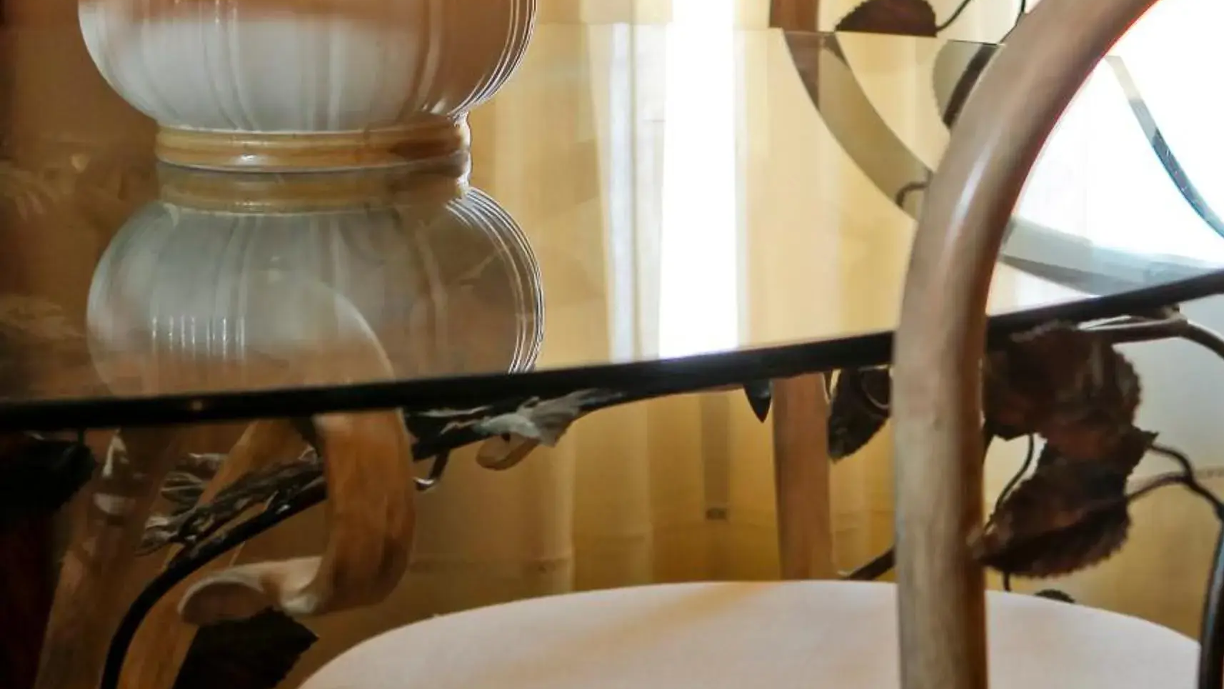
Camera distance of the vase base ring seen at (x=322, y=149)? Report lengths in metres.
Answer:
1.245 metres.
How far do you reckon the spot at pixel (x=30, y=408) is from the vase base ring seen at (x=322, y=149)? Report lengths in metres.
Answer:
0.292 metres.
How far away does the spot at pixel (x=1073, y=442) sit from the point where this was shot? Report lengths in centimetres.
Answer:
90.4 centimetres.
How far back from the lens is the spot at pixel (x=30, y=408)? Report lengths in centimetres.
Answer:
96.5 centimetres.
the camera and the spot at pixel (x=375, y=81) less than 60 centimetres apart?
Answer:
No.
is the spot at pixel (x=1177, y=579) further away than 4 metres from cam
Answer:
No.
